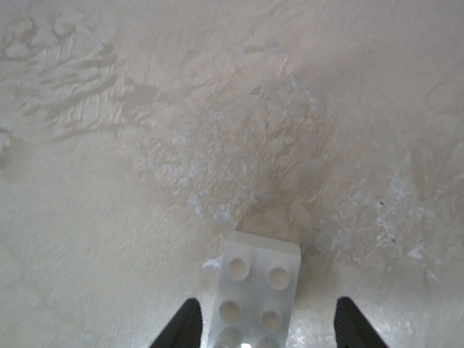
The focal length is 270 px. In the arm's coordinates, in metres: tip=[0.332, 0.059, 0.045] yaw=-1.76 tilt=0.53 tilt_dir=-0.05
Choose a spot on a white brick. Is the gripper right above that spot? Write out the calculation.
White brick: pixel (259, 271)
Spot straight below the gripper: (271, 304)
Gap right in the image ≈ -0.005 m
Gap up in the image ≈ 0.012 m
Image right, in the arm's axes = (cos(yaw), sin(yaw)) = (cos(-1.76), sin(-1.76)) = (-0.188, -0.982)
Image up, in the arm's axes = (-sin(yaw), cos(yaw)) = (0.982, -0.188)
Move = gap right × image right + gap up × image up = -0.005 × (-0.188, -0.982) + 0.012 × (0.982, -0.188) = (0.013, 0.003) m
New position = tip + move = (0.332, 0.059) + (0.013, 0.003) = (0.345, 0.062) m
Length of the move = √(0.013² + 0.003²) = 0.013 m
Lined up (within 0.02 m)? 0.013 < 0.02, so yes
